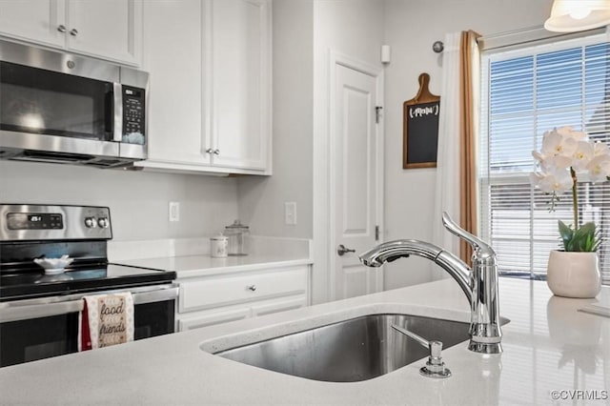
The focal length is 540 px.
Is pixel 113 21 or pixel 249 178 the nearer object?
pixel 113 21

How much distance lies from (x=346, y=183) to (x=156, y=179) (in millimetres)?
1161

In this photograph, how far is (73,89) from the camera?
237 cm

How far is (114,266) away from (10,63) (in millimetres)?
1004

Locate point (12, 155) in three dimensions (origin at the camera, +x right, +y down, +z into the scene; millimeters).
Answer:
(-1295, -209, 2416)

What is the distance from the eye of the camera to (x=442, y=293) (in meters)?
1.81

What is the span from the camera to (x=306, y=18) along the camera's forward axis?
10.6 feet

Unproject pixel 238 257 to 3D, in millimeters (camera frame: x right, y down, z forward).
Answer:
(-384, 318, 3158)

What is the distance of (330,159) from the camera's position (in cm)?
333

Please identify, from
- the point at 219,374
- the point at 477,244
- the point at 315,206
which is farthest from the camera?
the point at 315,206

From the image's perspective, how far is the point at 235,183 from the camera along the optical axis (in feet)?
11.9

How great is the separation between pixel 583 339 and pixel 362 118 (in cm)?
256

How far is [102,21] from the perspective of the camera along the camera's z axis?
252 centimetres

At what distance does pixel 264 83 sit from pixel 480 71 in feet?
4.42

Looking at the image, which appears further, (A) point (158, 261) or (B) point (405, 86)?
(B) point (405, 86)

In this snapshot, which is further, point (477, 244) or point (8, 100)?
point (8, 100)

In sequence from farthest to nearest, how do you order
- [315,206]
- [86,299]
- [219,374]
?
[315,206] > [86,299] > [219,374]

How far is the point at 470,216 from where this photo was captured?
3262 millimetres

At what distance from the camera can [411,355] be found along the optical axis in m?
1.44

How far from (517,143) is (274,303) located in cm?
173

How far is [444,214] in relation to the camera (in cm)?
113

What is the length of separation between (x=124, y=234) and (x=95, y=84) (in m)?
0.88

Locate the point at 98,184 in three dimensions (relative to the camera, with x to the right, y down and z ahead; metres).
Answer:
(-1.08, -0.10, 2.86)
